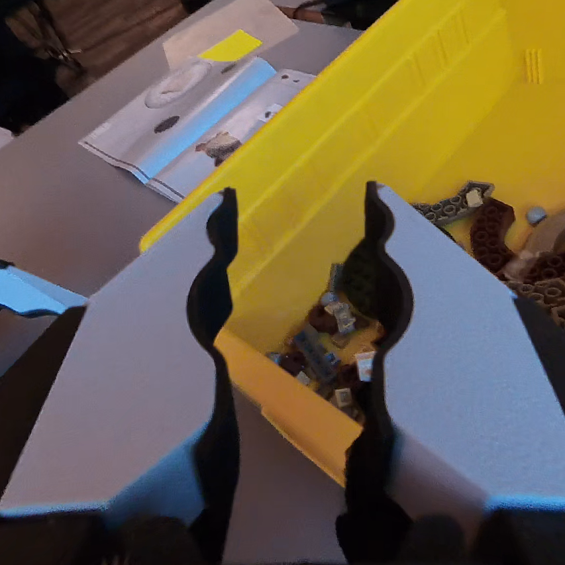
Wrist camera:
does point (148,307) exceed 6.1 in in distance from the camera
No.

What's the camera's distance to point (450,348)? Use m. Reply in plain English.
Point (450,348) is at a depth of 0.084 m.

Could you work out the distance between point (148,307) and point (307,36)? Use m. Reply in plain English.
The real-world distance between point (148,307) and point (307,36) is approximately 0.533 m.

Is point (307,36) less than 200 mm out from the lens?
No.

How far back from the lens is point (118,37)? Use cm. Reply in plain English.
The estimated depth of point (118,37) from the camera is 350.4 cm.

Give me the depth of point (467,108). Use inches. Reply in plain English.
Relative to the camera, point (467,108) sits at a depth of 13.0 in.

